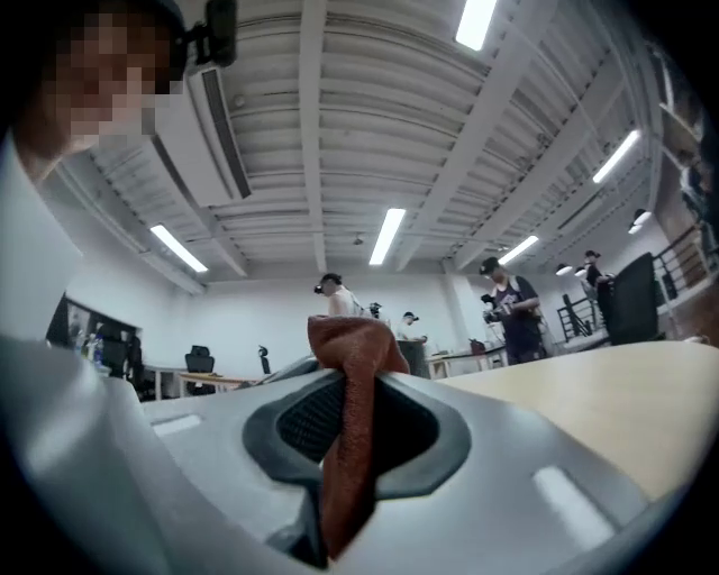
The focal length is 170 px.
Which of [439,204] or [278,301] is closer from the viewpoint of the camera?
[439,204]

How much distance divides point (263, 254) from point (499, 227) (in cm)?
479.1

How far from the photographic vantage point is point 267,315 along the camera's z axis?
10.573 ft

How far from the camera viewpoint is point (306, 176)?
169.9 centimetres

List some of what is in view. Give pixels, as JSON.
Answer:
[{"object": "cloth", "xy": [347, 416]}]

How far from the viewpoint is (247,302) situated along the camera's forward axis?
3.244 m

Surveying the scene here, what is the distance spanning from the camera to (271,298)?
3.353m

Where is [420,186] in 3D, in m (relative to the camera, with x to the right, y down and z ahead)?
(0.873, -1.475, 2.193)

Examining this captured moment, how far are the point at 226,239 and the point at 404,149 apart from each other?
320.4 cm

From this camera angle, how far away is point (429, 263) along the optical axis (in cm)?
419.1

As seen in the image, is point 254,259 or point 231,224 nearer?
point 231,224

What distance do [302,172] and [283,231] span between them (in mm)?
1073

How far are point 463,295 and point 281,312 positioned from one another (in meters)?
4.127

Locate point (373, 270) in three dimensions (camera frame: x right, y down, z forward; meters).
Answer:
(0.289, -0.407, 3.871)

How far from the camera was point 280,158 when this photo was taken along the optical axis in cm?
161.1

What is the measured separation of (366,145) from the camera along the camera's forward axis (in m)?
1.611

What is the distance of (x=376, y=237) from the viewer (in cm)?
318.7
